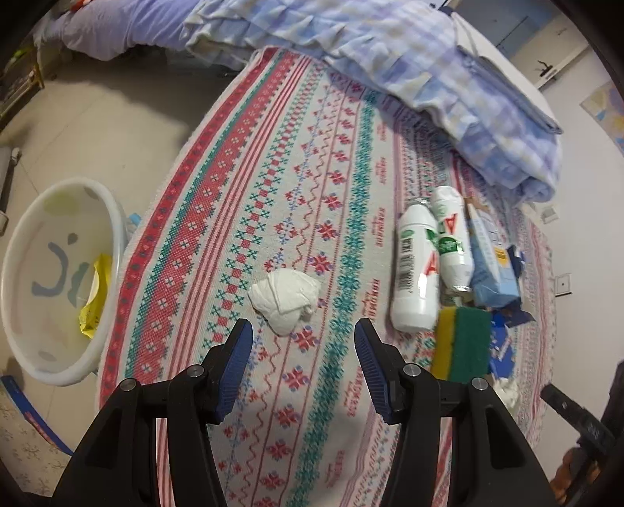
From where the camera sits, does pixel x=126, y=364 lie nearer than pixel x=274, y=180? Write 1 for yes and 0 for no.

1

Looking at this photo, is pixel x=116, y=129 farther from the camera than pixel x=100, y=221? Write 1 for yes and 0 for no.

1

Does pixel x=217, y=362 appear closer to the camera than pixel x=263, y=103 in this picture? Write 1 for yes and 0 for no.

1

Give me the range from the camera to pixel x=488, y=196.

33.3cm

